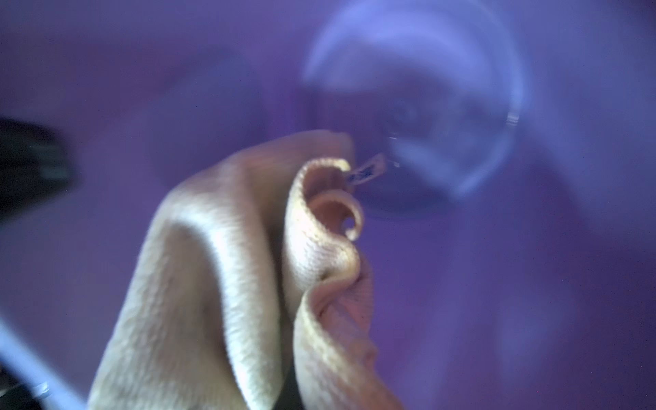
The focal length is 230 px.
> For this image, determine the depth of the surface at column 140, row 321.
around 6.8 centimetres
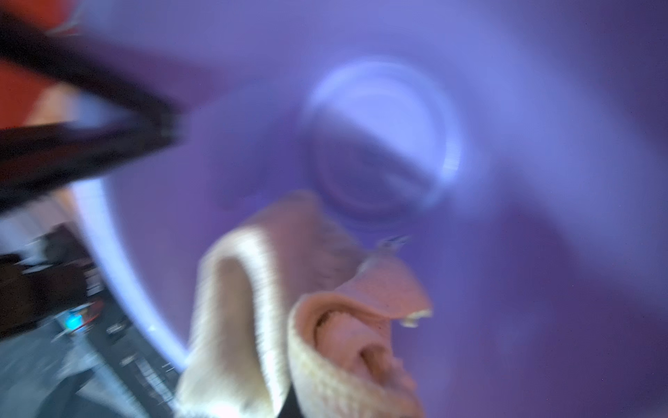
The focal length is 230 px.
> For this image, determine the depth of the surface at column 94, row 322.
around 34.4 centimetres
